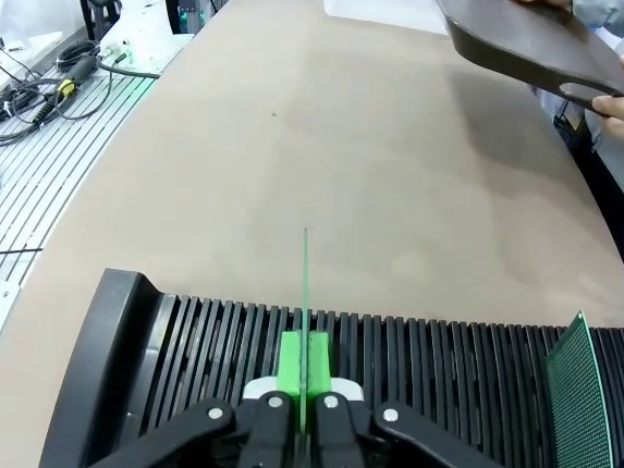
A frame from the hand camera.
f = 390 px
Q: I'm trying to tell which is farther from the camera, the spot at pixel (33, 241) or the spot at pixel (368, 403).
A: The spot at pixel (33, 241).
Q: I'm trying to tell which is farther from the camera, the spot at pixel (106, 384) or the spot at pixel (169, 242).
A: The spot at pixel (169, 242).
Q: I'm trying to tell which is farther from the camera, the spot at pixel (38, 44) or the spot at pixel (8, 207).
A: The spot at pixel (38, 44).
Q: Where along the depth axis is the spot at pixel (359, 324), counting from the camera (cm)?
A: 26.3 cm, roughly.
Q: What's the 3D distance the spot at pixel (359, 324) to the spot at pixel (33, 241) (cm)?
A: Just about 49.8 cm.
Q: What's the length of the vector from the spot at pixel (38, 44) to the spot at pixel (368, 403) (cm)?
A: They're about 131.1 cm apart.
